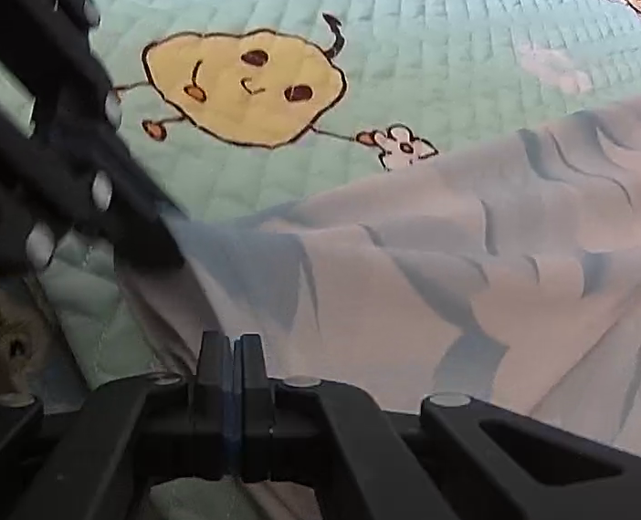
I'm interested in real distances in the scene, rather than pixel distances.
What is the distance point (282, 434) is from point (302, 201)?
0.156 metres

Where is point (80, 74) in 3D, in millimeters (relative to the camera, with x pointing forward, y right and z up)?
(156, -59, 46)

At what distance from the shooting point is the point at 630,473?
70mm

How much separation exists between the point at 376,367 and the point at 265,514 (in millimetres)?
61

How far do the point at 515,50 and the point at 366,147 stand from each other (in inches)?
6.79

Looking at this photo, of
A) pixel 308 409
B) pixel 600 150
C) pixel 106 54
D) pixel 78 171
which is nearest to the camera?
pixel 308 409

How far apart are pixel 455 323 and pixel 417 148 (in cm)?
10.0

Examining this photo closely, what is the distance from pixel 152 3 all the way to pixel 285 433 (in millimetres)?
261

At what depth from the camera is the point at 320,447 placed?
9.6cm

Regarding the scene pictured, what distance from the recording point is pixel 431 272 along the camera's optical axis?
0.234m

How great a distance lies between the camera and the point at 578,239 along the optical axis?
11.44 inches

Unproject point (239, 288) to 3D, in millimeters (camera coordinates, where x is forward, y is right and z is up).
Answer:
(196, -23, -8)

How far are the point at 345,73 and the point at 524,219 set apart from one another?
11.0 cm

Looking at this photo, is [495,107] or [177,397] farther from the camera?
[495,107]

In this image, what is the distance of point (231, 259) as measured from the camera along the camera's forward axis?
19.7cm

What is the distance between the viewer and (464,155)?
11.68 inches

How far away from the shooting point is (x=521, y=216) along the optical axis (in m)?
0.284

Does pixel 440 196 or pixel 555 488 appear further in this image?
pixel 440 196

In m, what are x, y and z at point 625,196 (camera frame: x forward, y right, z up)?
(0.325, 0.158, 0.029)

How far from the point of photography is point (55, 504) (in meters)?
0.064

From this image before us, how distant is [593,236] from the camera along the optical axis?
11.65 inches

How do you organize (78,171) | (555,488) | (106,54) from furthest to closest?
(106,54) > (78,171) > (555,488)

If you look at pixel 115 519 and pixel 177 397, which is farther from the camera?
pixel 177 397
